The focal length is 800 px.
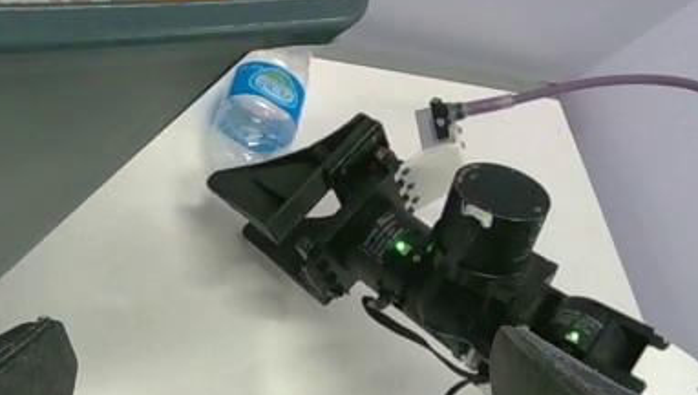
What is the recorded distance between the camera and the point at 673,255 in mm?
942

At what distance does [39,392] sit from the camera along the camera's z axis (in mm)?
127

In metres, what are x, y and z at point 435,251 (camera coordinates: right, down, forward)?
(0.051, 0.033, 0.475)

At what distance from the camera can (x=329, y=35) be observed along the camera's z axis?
23.7 centimetres

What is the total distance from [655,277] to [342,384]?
509 mm

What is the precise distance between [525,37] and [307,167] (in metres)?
0.478

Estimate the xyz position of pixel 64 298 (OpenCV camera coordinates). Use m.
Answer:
(-0.185, 0.066, 0.503)

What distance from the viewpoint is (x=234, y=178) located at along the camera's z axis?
21.52 inches

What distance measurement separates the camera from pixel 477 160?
853 millimetres

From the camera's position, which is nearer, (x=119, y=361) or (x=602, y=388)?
(x=602, y=388)

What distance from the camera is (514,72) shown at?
38.78 inches

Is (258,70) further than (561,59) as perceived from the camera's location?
No

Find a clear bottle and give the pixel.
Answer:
[258,105]

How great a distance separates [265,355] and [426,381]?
159 mm

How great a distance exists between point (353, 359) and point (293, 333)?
58 millimetres

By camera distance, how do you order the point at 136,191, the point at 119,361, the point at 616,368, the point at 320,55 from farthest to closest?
1. the point at 320,55
2. the point at 136,191
3. the point at 119,361
4. the point at 616,368

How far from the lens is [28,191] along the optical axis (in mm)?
282

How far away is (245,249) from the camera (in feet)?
2.006
